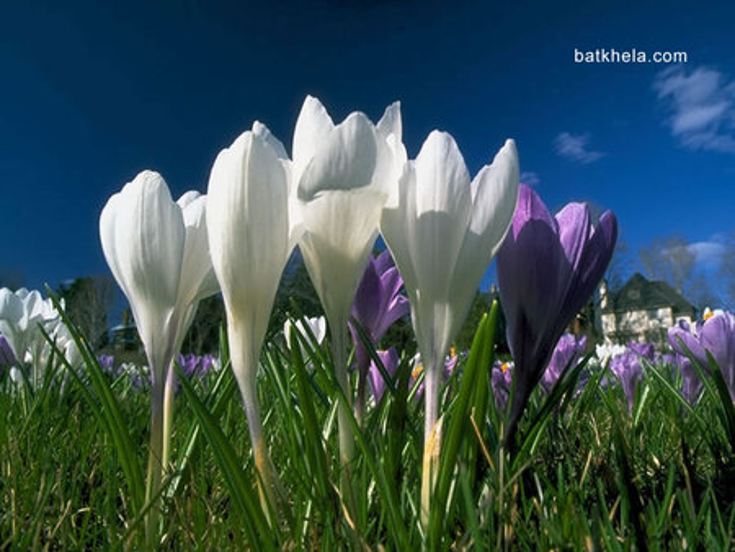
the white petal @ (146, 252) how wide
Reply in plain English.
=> Side to side, the width of the white petal @ (146, 252) is about 24 millimetres.
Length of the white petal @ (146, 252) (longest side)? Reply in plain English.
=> The length of the white petal @ (146, 252) is about 58 millimetres.
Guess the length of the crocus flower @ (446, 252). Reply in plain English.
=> The longest measurement of the crocus flower @ (446, 252) is around 110 millimetres.
